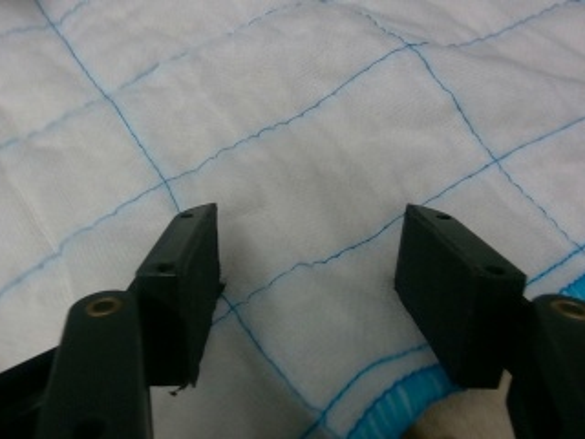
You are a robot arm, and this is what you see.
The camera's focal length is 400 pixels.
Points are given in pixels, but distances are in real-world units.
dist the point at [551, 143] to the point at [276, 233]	94 mm.
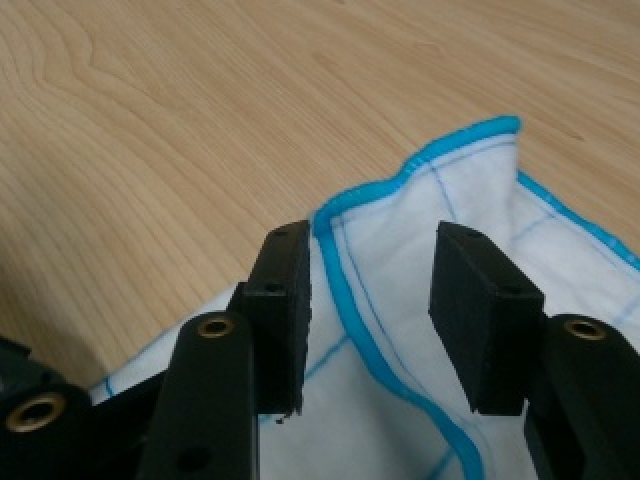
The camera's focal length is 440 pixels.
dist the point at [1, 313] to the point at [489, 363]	169 mm.
